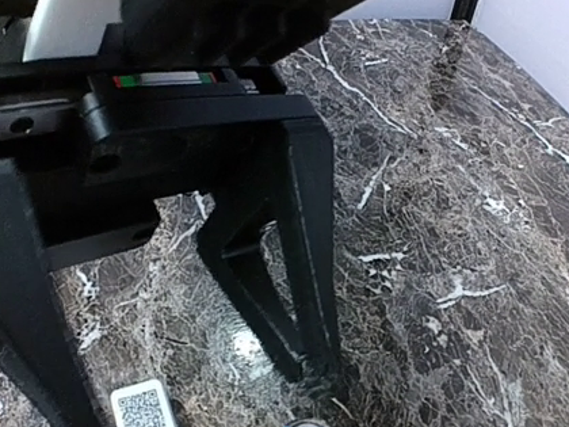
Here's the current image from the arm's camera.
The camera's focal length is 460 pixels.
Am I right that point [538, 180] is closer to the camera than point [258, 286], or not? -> No.
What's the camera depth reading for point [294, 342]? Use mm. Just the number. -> 138
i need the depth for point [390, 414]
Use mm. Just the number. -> 284
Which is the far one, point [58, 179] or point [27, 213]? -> point [58, 179]
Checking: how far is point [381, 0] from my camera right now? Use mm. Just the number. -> 719
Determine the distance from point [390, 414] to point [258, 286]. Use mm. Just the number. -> 190
